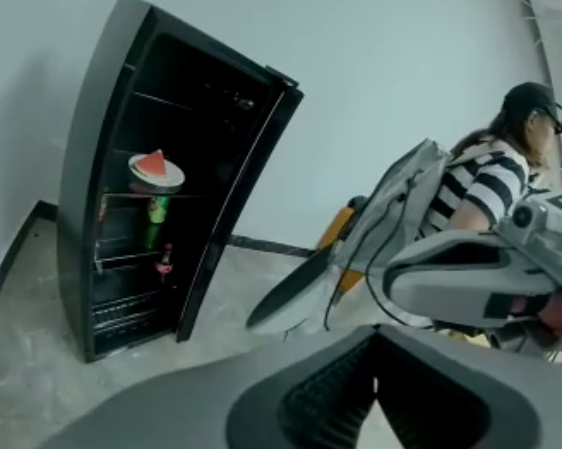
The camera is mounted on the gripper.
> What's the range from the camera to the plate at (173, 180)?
around 766 millimetres
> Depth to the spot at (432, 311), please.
around 132 millimetres
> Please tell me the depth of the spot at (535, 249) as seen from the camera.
around 111 millimetres
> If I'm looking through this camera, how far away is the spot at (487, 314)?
around 117 millimetres
